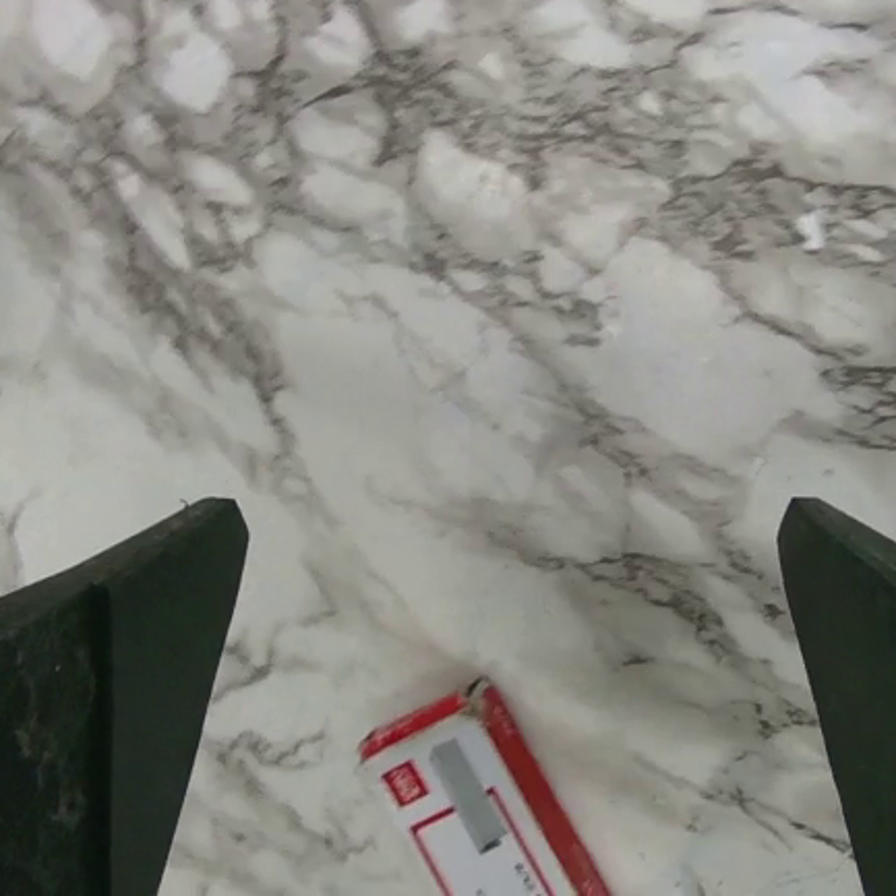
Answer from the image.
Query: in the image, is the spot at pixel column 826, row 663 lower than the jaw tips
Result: Yes.
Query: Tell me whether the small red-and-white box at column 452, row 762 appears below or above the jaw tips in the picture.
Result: In the picture, the small red-and-white box at column 452, row 762 is below the jaw tips.
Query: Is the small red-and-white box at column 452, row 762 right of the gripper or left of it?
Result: The answer is left.
